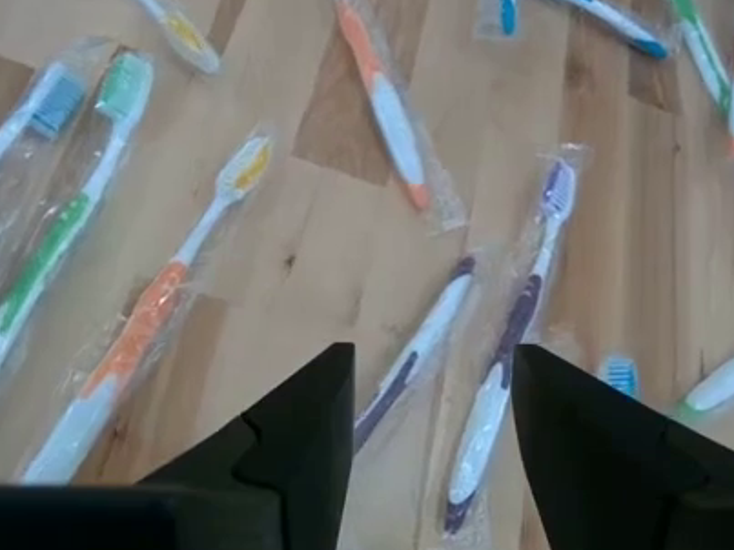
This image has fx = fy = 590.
The spot at [192, 337] appears at a camera distance of 22.9 centimetres.
In camera coordinates, the spot at [685, 439] has a depth of 6.8 centimetres.
A straight line from the spot at [22, 292] to the spot at [527, 370] would be 19.0 centimetres long.
